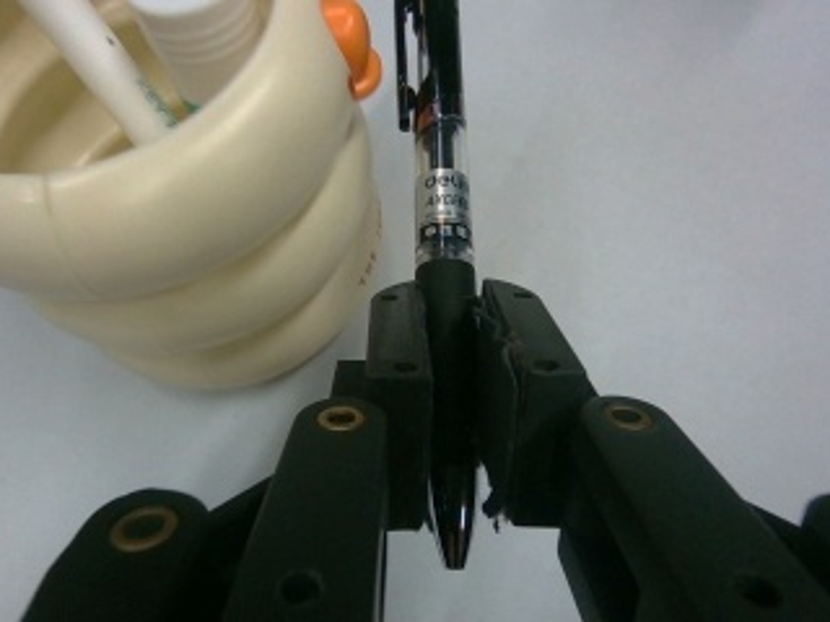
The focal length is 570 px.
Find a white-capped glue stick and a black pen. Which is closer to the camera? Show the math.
White-capped glue stick: pixel (138, 110), depth ~ 13.4 cm
Black pen: pixel (431, 110), depth ~ 10.2 cm
Depths: 10.2 < 13.4
Answer: black pen
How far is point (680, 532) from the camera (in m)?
0.053
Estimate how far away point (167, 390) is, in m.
0.183
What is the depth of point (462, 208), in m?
0.095
